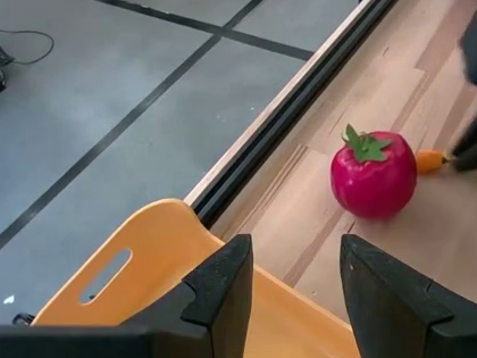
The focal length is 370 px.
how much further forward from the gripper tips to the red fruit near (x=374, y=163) 0.157 m
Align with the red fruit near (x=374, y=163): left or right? right
